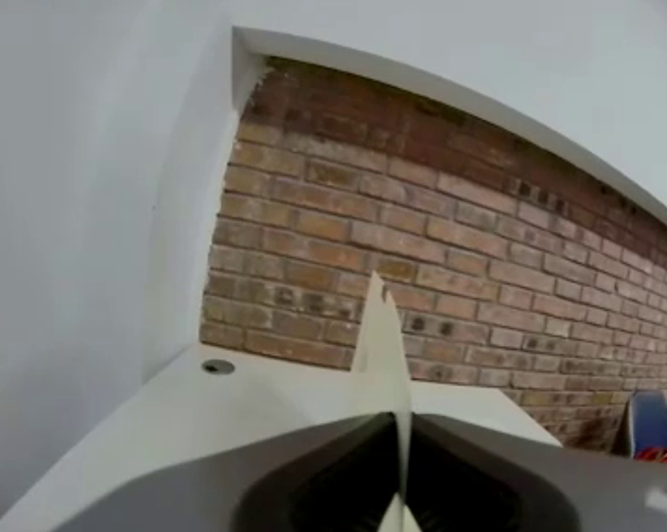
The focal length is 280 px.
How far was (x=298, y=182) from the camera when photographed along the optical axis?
2.041ft

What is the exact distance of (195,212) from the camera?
561mm

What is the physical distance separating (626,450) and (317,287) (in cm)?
100.9

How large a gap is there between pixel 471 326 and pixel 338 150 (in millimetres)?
540

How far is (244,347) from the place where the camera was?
0.64 metres

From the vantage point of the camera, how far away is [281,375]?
57.8 cm

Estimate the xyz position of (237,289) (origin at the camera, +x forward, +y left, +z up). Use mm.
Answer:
(634, 218, -51)

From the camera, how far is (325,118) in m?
0.61

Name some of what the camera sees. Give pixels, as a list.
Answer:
- cover [385,353]

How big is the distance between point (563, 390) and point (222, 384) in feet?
3.18

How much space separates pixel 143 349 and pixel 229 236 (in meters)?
0.29

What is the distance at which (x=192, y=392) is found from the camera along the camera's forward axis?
1.474ft

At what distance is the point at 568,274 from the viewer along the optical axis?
645mm

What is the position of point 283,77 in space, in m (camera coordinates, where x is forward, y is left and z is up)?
(0.605, 0.129, 0.440)

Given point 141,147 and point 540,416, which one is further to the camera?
point 540,416

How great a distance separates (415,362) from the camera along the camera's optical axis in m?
0.65

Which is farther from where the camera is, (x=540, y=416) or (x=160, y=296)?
(x=540, y=416)

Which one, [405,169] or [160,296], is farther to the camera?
[405,169]
